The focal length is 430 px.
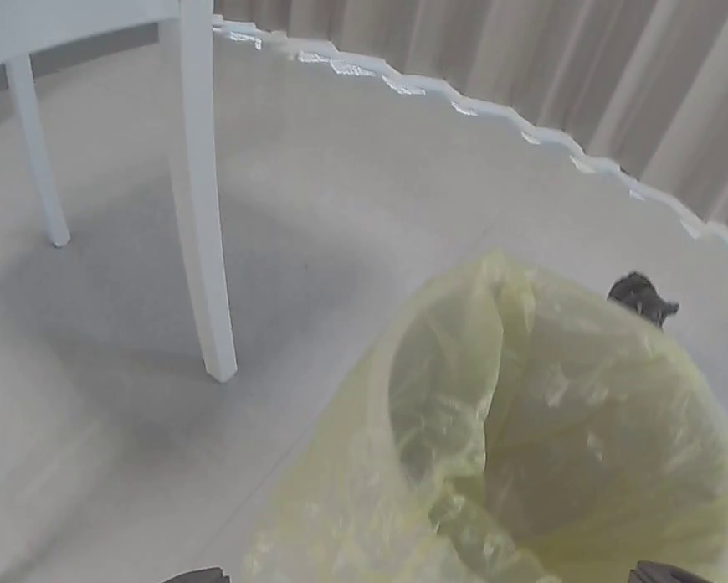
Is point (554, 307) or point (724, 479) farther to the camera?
point (554, 307)

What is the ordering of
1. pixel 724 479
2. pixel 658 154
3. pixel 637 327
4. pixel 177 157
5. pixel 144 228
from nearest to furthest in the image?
pixel 724 479, pixel 637 327, pixel 177 157, pixel 144 228, pixel 658 154

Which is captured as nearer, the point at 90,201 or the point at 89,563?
the point at 89,563

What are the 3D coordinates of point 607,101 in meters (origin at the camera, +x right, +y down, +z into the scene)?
(0.652, -0.548, 1.062)

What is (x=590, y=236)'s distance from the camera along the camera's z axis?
86.8cm

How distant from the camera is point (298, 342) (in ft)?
1.764

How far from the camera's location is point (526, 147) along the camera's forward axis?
3.839ft

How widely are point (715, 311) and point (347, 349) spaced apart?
821 millimetres

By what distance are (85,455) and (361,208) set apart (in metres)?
0.570

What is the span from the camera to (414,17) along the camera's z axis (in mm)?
1256

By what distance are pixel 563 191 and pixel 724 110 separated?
53.4cm

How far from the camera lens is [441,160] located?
0.990 metres

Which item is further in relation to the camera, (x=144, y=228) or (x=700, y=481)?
(x=144, y=228)

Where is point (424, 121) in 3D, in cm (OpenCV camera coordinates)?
(15.6, -46.3, 115.6)

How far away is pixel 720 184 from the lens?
0.957 metres

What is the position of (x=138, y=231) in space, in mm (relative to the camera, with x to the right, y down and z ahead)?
(-353, -100, 654)

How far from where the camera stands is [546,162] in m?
1.118

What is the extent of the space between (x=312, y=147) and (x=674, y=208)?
1042 mm

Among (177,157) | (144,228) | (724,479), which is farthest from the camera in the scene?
(144,228)

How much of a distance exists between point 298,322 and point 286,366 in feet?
0.233

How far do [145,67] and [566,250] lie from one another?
1.314m

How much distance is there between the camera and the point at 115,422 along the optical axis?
1.385ft

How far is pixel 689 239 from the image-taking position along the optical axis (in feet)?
3.274
